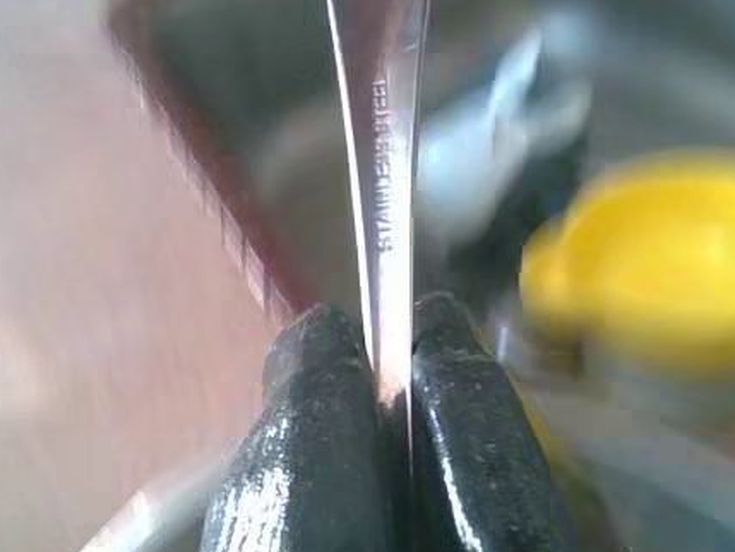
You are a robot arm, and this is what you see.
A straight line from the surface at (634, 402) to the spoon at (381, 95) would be 254 mm long.
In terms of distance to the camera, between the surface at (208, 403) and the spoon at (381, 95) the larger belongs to the surface at (208, 403).
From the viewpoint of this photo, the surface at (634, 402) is 309 mm away.
